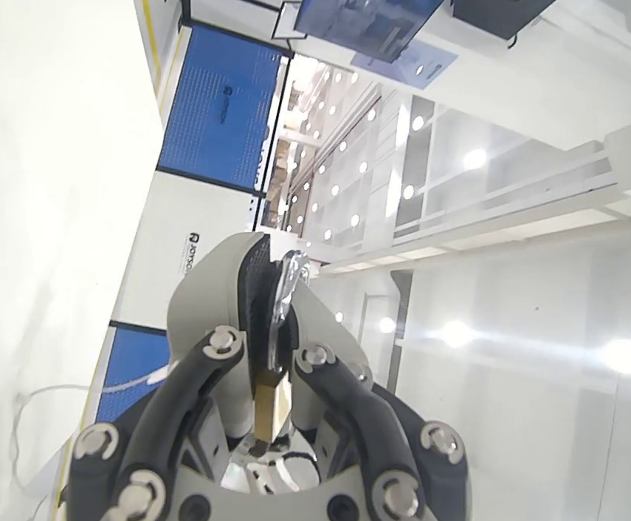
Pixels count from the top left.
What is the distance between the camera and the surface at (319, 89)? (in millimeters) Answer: ~7962 mm
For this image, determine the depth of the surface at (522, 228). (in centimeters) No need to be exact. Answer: ~576 cm
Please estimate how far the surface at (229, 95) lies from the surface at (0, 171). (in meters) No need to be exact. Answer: ~3.34 m
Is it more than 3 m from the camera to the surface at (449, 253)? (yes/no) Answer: yes
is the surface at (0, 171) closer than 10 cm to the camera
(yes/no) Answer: no
